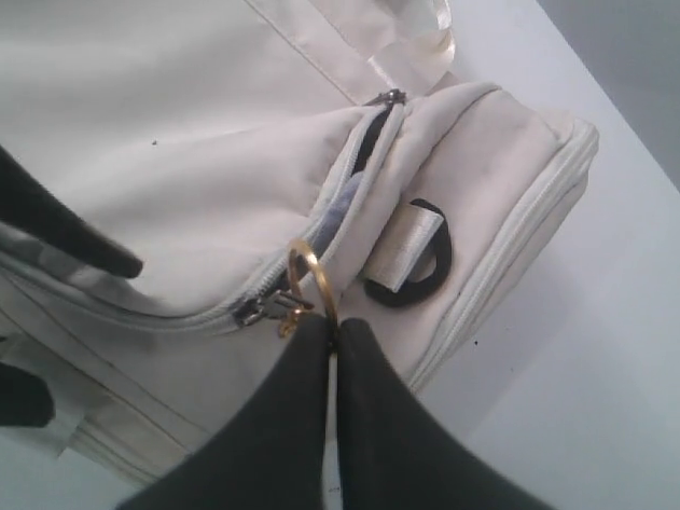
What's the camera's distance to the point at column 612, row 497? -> Around 17.9 inches
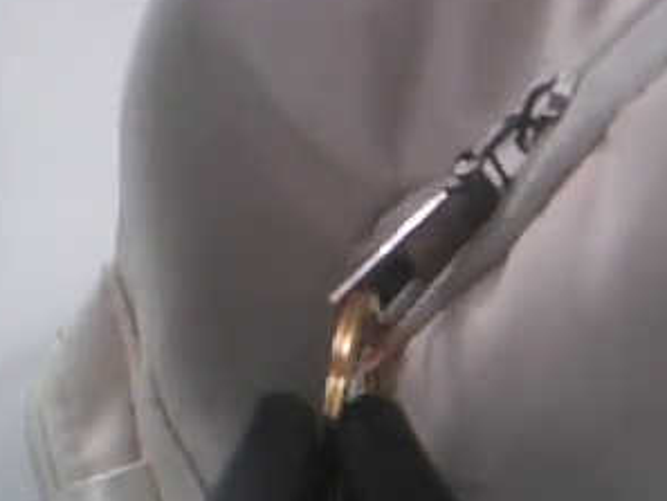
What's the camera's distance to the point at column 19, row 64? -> Around 12.9 inches
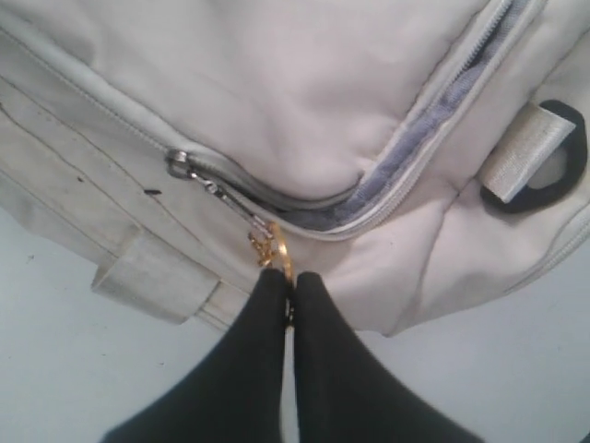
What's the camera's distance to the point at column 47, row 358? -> Around 12.4 inches
